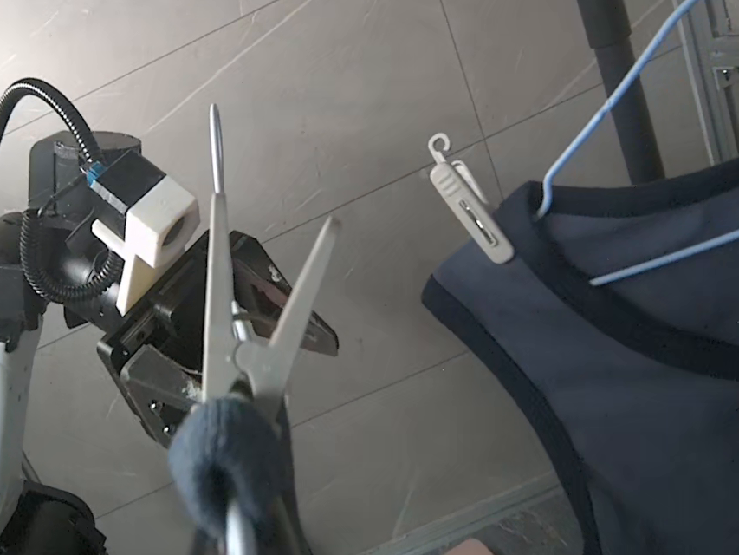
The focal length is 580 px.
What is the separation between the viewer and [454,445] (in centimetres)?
89.8

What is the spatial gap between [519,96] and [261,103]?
0.33 m

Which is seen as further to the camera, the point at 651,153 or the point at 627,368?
the point at 651,153

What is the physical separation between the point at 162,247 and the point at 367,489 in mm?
693

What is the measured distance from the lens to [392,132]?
28.95 inches

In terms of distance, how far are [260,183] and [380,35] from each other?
22.3 centimetres

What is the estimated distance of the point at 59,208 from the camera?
0.33 m

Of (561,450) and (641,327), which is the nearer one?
(641,327)

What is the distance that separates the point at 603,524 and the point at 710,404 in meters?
0.10

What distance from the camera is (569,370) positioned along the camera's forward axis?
36.8 cm

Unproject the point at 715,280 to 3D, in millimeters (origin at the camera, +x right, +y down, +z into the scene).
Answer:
(165, -1, 332)

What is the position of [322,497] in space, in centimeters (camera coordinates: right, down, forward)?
(-7.7, 28.9, 87.3)

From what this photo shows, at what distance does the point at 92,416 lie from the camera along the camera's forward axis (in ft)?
2.49

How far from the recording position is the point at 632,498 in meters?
0.39

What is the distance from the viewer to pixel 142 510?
82.2 centimetres

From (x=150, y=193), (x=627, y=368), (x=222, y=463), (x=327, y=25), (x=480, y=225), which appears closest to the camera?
(x=222, y=463)

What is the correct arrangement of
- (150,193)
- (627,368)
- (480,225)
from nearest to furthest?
(150,193) → (480,225) → (627,368)

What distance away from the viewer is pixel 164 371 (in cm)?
31.2

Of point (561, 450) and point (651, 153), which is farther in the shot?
point (651, 153)

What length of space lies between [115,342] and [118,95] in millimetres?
428

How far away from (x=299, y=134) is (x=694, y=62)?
19.82 inches

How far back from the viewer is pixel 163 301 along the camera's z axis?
1.012 ft

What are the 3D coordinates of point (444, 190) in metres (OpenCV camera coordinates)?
(0.037, -0.045, 0.325)
